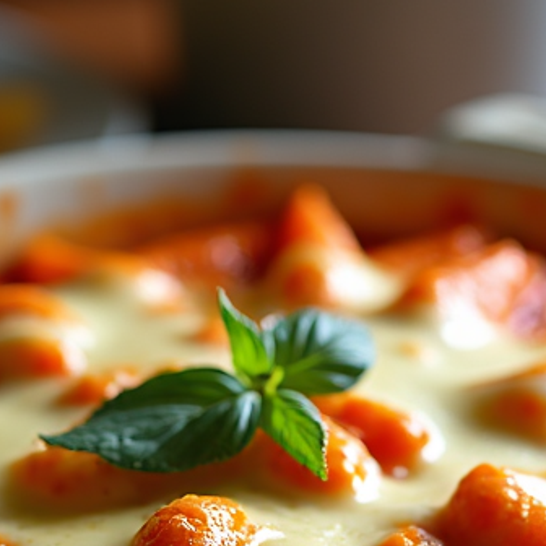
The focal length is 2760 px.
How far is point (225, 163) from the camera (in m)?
0.641
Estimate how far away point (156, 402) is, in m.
0.505
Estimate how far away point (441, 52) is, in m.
0.739
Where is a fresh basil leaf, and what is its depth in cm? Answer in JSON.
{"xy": [169, 423], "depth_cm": 50.0}
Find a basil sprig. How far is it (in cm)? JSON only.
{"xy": [233, 400], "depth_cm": 50.1}
